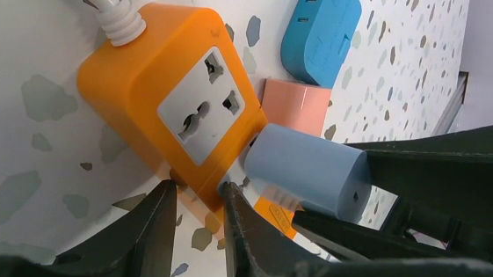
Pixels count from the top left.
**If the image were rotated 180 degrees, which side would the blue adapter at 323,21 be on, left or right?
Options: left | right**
left

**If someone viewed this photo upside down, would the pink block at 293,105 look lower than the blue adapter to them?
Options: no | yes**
no

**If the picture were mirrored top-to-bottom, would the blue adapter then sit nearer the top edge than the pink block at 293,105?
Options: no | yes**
no

